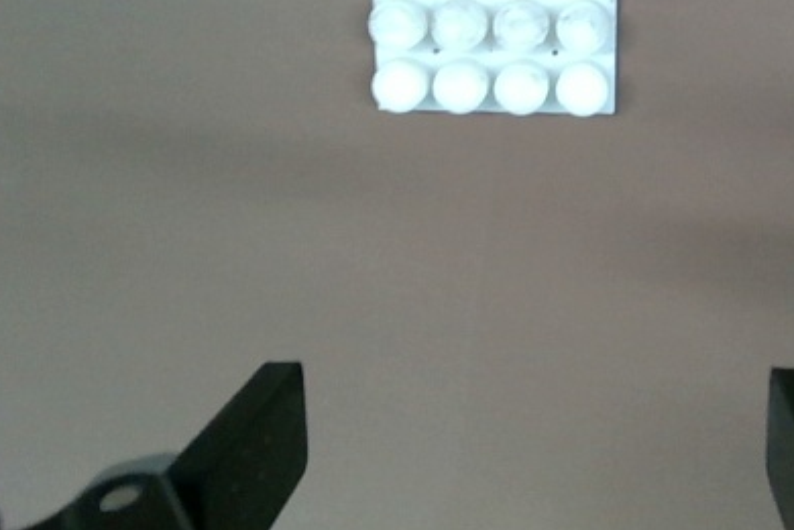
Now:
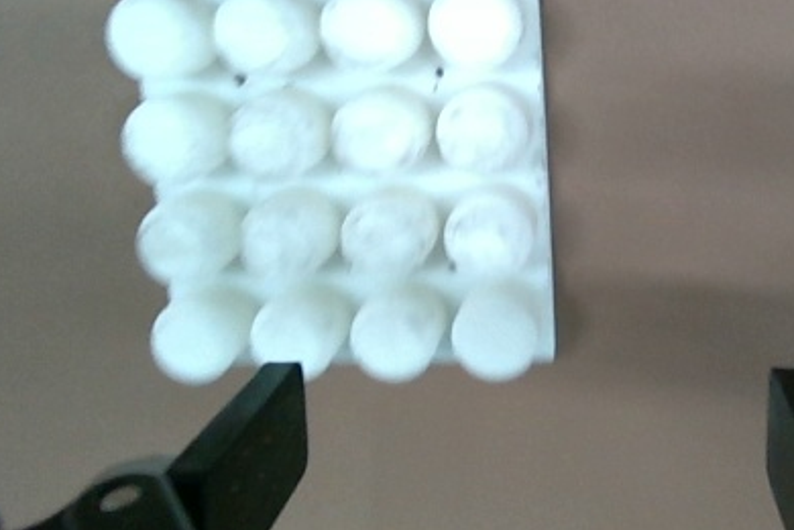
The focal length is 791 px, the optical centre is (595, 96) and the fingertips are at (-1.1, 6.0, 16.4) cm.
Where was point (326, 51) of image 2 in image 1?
out of view
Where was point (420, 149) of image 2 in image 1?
out of view
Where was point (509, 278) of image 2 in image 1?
[591, 58]
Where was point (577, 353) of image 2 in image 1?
[629, 111]
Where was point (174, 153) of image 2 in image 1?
out of view
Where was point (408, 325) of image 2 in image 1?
[531, 78]
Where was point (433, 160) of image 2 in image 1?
out of view
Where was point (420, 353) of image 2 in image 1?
[536, 98]
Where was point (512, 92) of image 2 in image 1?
out of view
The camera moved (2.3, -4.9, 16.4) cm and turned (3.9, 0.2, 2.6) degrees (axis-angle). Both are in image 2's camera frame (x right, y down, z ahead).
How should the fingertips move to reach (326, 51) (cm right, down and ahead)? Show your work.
Same point in image 1: out of view, so can't triangulate
Estimated depth ≈ 22.9 cm
Right of the camera = (x - centre x) * depth / focal length = (326 - 595) * 22.9 / 791 = -7.8 cm
Down from the camera = (y - centre y) * depth / focal length = (51 - 96) * 22.9 / 791 = -1.3 cm
From the fingertips = (right, down, depth) - fingertips = (-7.8, -1.3, 22.9) - (-1.1, 6.0, 16.4) = (-6.7, -7.3, 6.5) cm
Between the fingers? no
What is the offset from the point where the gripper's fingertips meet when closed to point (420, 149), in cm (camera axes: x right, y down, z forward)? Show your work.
Same point in image 1: out of view, so can't triangulate
Estimated depth ≈ 23.6 cm
Right of the camera = (x - centre x) * depth / focal length = (420 - 595) * 23.6 / 791 = -5.2 cm
Down from the camera = (y - centre y) * depth / focal length = (149 - 96) * 23.6 / 791 = 1.6 cm
From the fingertips = (right, down, depth) - fingertips = (-5.2, 1.6, 23.6) - (-1.1, 6.0, 16.4) = (-4.1, -4.4, 7.2) cm
Between the fingers? no
